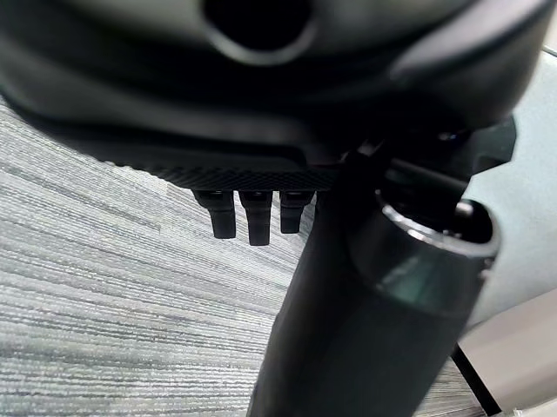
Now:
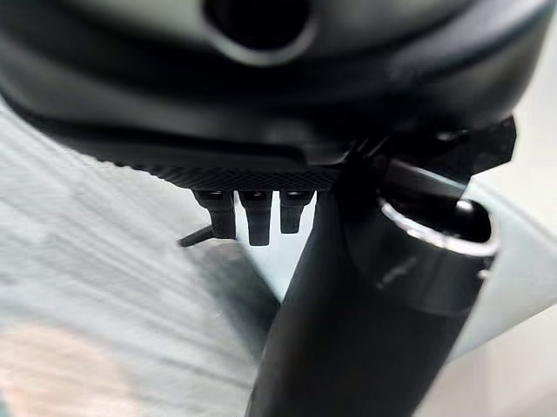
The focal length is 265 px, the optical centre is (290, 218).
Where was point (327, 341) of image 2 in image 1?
on the gripper
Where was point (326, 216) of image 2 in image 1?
on the gripper
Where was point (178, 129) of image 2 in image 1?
on the gripper
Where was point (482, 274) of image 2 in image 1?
on the gripper
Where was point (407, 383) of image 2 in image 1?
on the gripper
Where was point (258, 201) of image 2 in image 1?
on the gripper
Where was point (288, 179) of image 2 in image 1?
on the gripper
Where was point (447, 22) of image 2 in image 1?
on the gripper
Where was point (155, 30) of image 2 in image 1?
on the gripper
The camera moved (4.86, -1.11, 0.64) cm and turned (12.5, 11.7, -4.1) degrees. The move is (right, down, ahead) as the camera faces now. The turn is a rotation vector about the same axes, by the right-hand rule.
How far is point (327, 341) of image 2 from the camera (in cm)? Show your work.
Match in image 1: it moves with the camera, so can't triangulate
Estimated depth ≈ 6.1 cm
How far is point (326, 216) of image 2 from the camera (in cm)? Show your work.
Match in image 1: it moves with the camera, so can't triangulate
Estimated depth ≈ 6.3 cm
